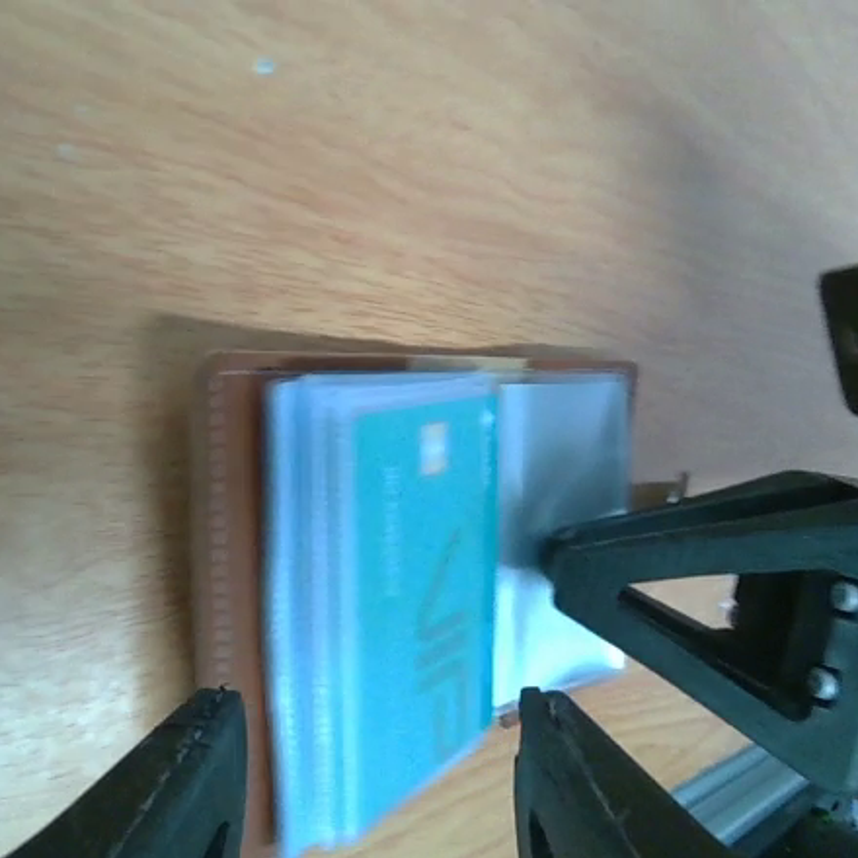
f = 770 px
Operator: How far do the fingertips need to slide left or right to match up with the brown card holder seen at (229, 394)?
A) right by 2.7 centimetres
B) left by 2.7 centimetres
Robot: B) left by 2.7 centimetres
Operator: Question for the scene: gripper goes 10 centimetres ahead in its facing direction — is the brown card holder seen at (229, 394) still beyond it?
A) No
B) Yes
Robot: A) No
